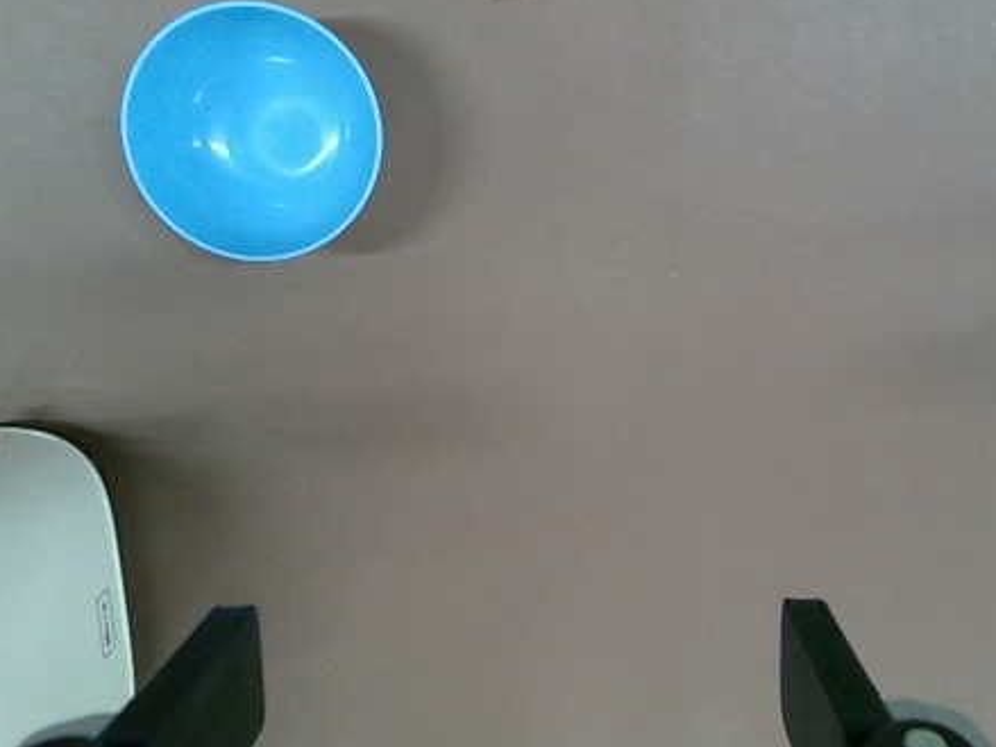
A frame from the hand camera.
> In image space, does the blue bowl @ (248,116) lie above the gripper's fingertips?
Yes.
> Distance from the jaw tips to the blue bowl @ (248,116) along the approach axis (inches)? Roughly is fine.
13 in along the approach axis.
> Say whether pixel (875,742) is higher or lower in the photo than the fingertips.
Pixel (875,742) is lower in the photo.
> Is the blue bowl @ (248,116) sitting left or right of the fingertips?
Left!
